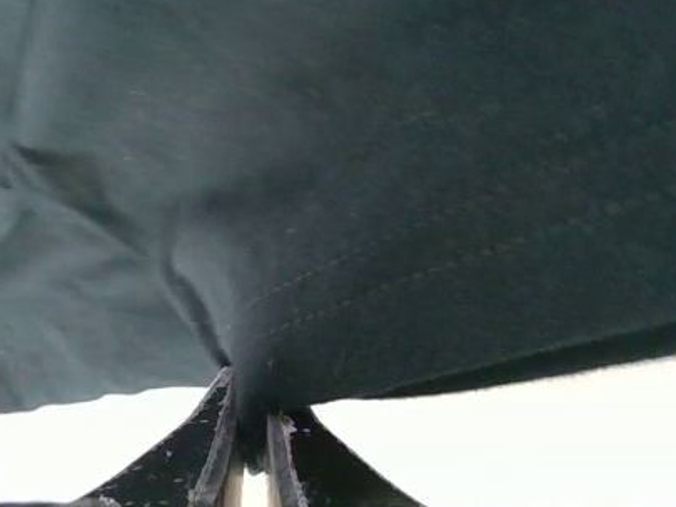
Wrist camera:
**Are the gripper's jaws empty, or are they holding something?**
Holding something: a pinch of fabric.

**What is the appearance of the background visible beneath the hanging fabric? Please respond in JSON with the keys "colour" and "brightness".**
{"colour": "white", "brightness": "very bright"}

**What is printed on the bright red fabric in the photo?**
The fabric is dark, not bright red, and no print is visible.

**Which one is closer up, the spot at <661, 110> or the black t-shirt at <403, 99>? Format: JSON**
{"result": "spot at <661, 110>"}

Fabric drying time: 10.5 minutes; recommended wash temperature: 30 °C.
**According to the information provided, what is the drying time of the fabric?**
The drying time of the fabric is 10.5 minutes.

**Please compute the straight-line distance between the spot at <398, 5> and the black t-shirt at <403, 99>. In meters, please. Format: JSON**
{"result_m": 0.017}

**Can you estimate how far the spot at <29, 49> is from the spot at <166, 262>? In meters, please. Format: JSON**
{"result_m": 0.074}

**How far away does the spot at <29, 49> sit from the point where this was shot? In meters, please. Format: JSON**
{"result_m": 0.185}

